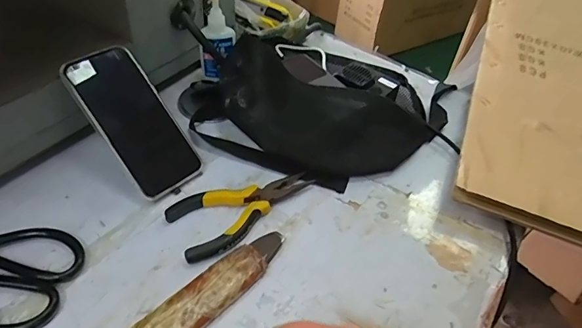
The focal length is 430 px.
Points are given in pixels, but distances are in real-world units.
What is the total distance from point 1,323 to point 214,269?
0.572ft

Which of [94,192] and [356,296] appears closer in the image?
[356,296]

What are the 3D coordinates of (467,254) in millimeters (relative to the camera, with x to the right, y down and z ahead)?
(178, 92, 433)

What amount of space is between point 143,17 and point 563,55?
0.629 meters

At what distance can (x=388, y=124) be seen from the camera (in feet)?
1.668

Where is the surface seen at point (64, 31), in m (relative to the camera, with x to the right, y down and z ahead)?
(-0.270, -0.158, 0.513)

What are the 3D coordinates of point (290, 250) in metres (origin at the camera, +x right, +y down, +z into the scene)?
(0.000, 0.085, 0.422)

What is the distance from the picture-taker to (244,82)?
1.635ft

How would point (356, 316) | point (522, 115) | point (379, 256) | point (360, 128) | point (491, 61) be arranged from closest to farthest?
point (356, 316) < point (379, 256) < point (360, 128) < point (522, 115) < point (491, 61)

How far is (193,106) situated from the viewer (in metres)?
0.554

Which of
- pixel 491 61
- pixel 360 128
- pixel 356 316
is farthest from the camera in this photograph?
pixel 491 61

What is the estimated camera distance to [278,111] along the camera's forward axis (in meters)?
0.487

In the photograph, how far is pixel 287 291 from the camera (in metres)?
0.393

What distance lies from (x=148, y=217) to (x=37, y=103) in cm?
15.8

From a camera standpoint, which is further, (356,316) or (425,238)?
(425,238)

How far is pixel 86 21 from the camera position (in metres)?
0.526

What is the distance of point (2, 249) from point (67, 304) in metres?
0.086

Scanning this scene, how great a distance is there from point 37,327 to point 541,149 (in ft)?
1.869

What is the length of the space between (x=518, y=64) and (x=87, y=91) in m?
0.600

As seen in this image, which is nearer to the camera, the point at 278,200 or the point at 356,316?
the point at 356,316

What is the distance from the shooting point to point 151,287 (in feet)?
1.275

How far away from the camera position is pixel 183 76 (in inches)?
24.84

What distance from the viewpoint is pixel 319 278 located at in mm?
403
